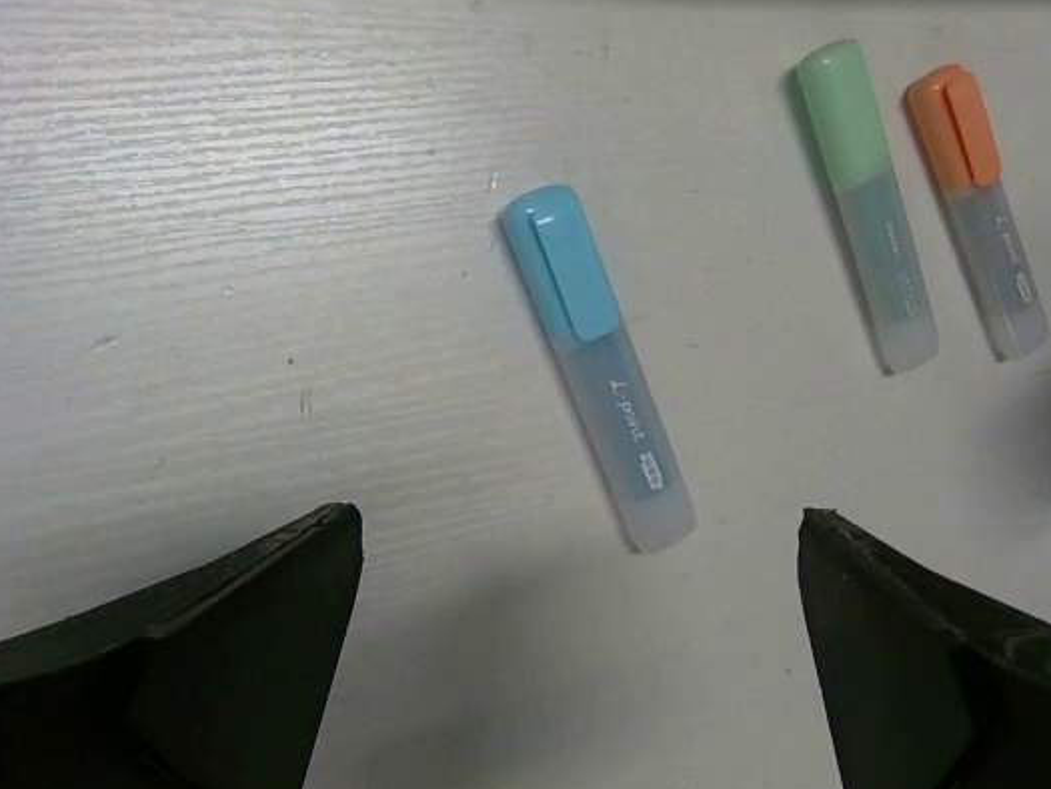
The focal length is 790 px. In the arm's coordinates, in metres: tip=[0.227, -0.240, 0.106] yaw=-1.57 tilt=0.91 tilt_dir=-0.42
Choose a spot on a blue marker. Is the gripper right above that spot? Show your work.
Blue marker: at (597, 393)
Spot straight below the gripper: (440, 468)
Error right in the picture ≈ 0.046 m
Error up in the picture ≈ 0.022 m
Picture right, in the arm's axes = (cos(yaw), sin(yaw)) = (cos(-1.57), sin(-1.57)) = (0.001, -1.000)
Picture up, in the arm's axes = (-sin(yaw), cos(yaw)) = (1.000, 0.001)
Move = error right × picture right + error up × picture up = 0.046 × (0.001, -1.000) + 0.022 × (1.000, 0.001) = (0.022, -0.046) m
New position = tip + move = (0.227, -0.240) + (0.022, -0.046) = (0.249, -0.286) m
Length of the move = √(0.022² + (-0.046)²) = 0.051 m
Lined up (within 0.02 m)? 0.051 ≥ 0.02, so no
